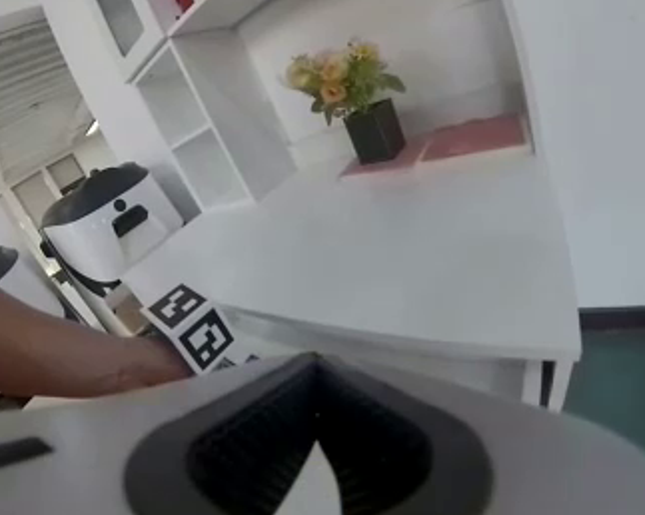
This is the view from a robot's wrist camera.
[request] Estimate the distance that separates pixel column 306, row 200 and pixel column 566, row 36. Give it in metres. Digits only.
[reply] 0.658
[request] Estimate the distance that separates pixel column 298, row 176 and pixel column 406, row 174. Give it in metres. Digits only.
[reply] 0.399
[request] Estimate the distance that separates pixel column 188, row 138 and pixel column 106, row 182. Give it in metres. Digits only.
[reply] 0.551
